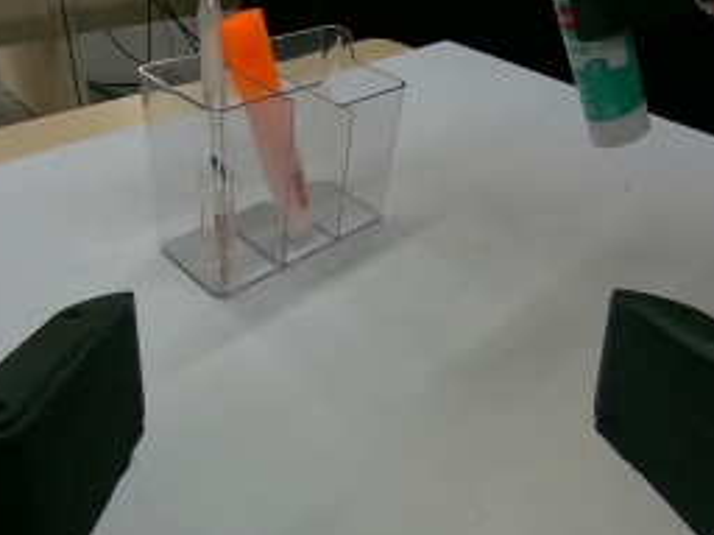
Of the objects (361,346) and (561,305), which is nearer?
(361,346)

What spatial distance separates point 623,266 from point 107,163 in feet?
1.102

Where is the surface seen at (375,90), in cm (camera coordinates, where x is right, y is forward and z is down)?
(0.9, 34.1, -9.9)

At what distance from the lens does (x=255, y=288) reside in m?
0.315

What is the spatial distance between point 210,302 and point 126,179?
13.6 cm

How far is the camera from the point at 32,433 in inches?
2.48

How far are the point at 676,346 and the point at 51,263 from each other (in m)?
0.305

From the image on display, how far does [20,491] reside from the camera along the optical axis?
0.203 feet

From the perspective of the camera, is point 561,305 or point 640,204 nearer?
point 561,305

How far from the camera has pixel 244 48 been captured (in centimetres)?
29.1

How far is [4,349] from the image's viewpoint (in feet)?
0.853

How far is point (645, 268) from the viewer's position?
0.370m

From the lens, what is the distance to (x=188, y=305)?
299mm

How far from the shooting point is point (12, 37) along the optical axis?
1.518 metres

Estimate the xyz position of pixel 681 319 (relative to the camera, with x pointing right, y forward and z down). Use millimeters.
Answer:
(47, 89, 7)

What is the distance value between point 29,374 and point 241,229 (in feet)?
0.723

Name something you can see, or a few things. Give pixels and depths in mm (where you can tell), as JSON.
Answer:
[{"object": "orange marker", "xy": [271, 115], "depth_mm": 263}, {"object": "clear pen", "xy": [210, 115]}, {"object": "organizer", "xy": [347, 157], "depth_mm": 319}]
